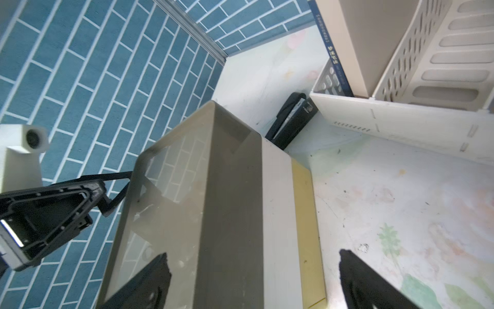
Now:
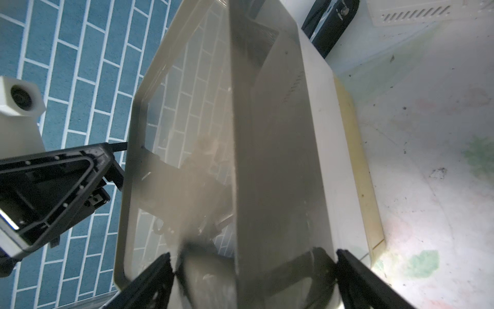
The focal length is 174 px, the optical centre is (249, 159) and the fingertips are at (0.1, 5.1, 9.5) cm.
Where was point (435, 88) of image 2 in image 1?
[363, 181]
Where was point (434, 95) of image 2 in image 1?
[362, 186]
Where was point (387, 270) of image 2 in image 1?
out of view
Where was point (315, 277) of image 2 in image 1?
out of view
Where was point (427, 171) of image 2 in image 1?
[357, 244]
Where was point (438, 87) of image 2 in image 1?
[365, 181]
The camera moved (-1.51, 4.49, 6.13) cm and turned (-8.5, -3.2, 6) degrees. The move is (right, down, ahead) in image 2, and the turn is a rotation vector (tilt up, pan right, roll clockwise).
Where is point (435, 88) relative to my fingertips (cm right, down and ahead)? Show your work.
Match in image 1: (363, 181)
Lens distortion: small
Corrected for the turn = (363, 181) rotated by (8.5, 3.2, -6) degrees = (377, 142)
Disparity in x = 377 - 435 = -58 px
Pixels from centre = 377 - 249 = 128 px
Depth = (focal length * move right - pixels from centre * move ahead) / disparity = (174 * (-1.51) - 128 * 6.13) / (-58) = (-262.74 - 784.64) / (-58) = -1047.38 / (-58) = 18.1 cm
Right of the camera: about 19.5 cm
Down from the camera: about -7.0 cm
Offset = (right, down, depth) - fingertips = (19.5, -7.0, 18.1) - (0.1, 5.1, 9.5) = (19.4, -12.1, 8.6) cm
Would the fingertips close on that exact spot? no
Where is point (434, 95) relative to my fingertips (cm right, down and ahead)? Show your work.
Match in image 1: (362, 186)
Lens distortion: small
Corrected for the turn = (362, 186) rotated by (8.5, 3.2, -6) degrees = (376, 148)
Disparity in x = 376 - 434 = -58 px
Pixels from centre = 376 - 249 = 127 px
Depth = (focal length * move right - pixels from centre * move ahead) / disparity = (174 * (-1.51) - 127 * 6.13) / (-58) = (-262.74 - 778.51) / (-58) = -1041.25 / (-58) = 18.0 cm
Right of the camera: about 19.2 cm
Down from the camera: about -6.3 cm
Offset = (right, down, depth) - fingertips = (19.2, -6.3, 18.0) - (0.1, 5.1, 9.5) = (19.1, -11.4, 8.5) cm
Would the fingertips close on that exact spot? no
